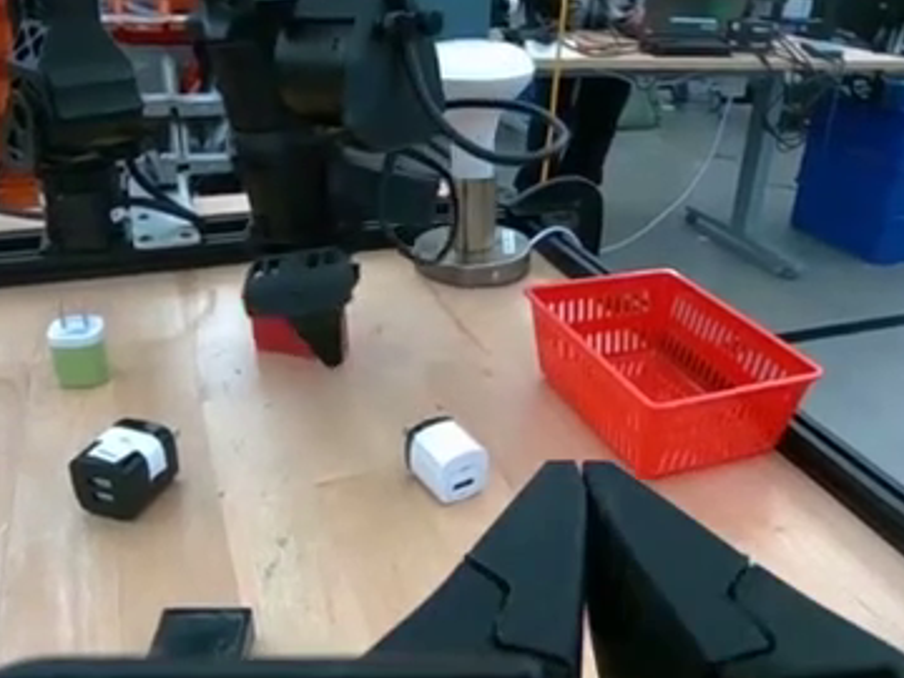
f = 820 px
Determine whether the white charger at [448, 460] is down or up from the white cap at [79, 327] in the image.
down
Does the white charger have a width larger than 1.9 cm?
yes
Looking at the picture, would you say the white charger is left or right of the white cap at [79, 327]?
right
